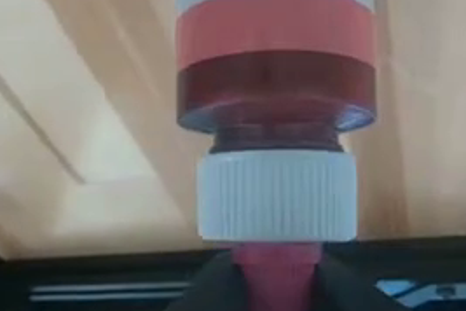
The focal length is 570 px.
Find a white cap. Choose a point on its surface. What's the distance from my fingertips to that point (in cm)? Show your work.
Where the fingertips would meet: pixel (272, 272), depth ≈ 10.9 cm
White cap: pixel (276, 193), depth ≈ 8.9 cm
Ahead = object depth - fingertip depth = 8.9 - 10.9 = -2.0 cm
Right of the fingertips ≈ -0.1 cm
Down from the fingertips ≈ -1.6 cm
Total distance = √(ahead² + right² + down²) = √((-2.0)² + (-0.1)² + (-1.6)²) = 2.6 cm
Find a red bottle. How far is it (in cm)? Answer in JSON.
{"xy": [276, 18], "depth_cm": 8.7}
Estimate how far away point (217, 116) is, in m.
0.092
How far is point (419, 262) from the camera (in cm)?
28.0
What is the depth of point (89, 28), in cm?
19.9
